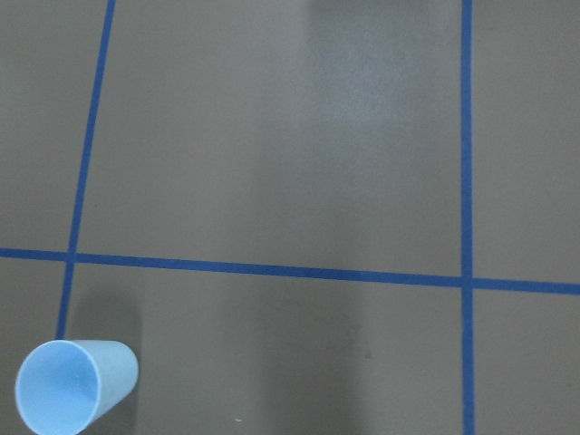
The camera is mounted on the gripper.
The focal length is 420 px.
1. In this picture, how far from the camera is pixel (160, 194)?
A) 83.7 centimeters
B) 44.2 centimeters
B) 44.2 centimeters
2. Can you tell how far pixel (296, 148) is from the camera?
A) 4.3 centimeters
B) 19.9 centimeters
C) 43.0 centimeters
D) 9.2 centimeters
C) 43.0 centimeters
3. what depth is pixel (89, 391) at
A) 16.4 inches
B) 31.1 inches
A) 16.4 inches
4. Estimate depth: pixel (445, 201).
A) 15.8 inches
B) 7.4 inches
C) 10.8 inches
A) 15.8 inches
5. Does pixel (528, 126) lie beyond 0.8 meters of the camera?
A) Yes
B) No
B) No
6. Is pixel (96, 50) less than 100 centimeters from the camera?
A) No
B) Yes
B) Yes
